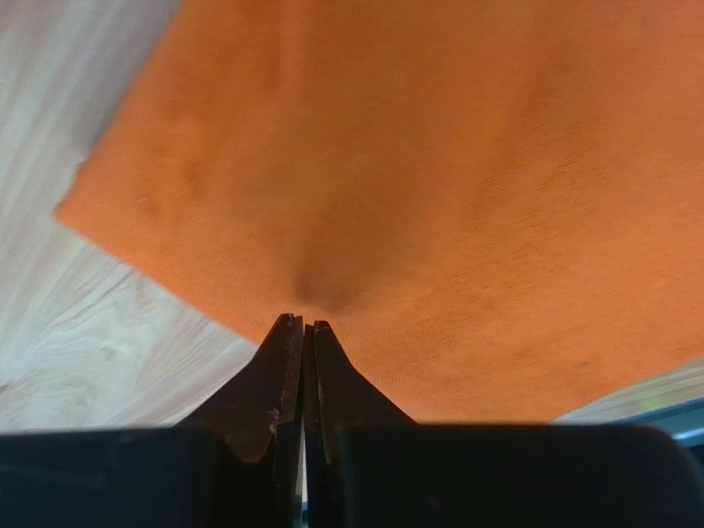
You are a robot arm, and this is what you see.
### Estimate the camera's range to point 384,83. In centimetres, please. No need to be exact.
14 centimetres

### How much distance separates the camera from point 425,32, in centimetres? No need to be exact.
13 centimetres

### Need to know the nearer one: point 614,78 or point 257,215.
point 614,78

### Depth estimate for point 577,4, please. In centimetres, please. No need to be exact.
12 centimetres

